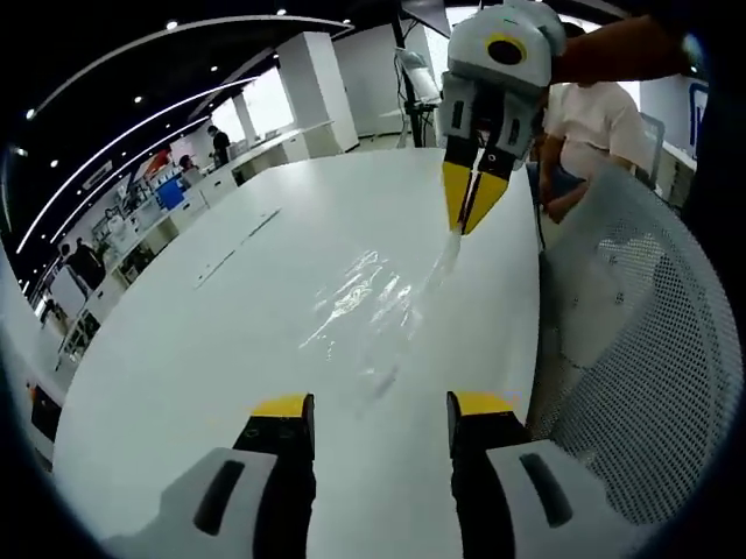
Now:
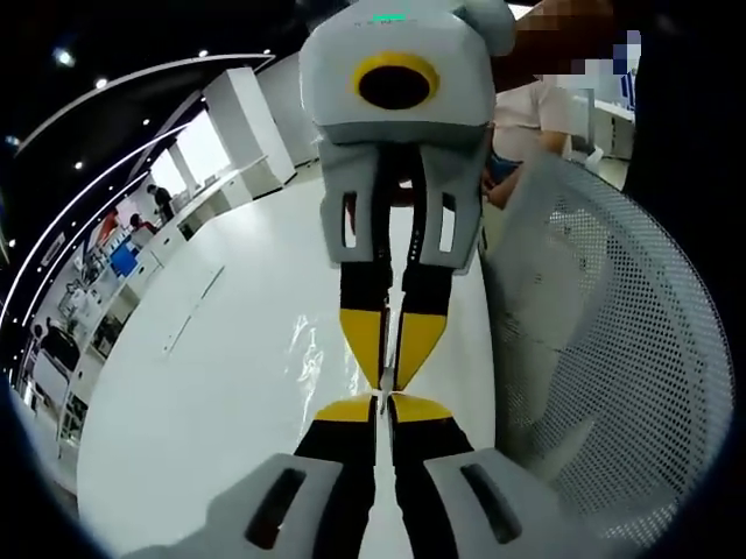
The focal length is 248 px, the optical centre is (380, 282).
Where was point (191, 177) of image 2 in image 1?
[252, 129]
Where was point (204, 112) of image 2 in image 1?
[275, 69]
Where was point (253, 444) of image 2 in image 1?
[273, 383]
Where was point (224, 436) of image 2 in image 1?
[243, 370]
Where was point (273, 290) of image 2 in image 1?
[327, 240]
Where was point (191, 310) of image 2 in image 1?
[235, 246]
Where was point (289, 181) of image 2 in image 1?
[351, 149]
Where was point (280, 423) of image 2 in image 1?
[308, 366]
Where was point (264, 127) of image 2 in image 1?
[333, 93]
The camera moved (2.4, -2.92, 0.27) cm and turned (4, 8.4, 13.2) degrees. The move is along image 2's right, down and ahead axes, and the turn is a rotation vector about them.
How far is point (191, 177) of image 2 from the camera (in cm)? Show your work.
Match in image 1: (252, 129)
Lens distortion: too large to triangulate
Depth: about 393.7 cm
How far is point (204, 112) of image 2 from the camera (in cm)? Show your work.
Match in image 1: (275, 69)
Lens distortion: too large to triangulate
Depth: about 303.9 cm
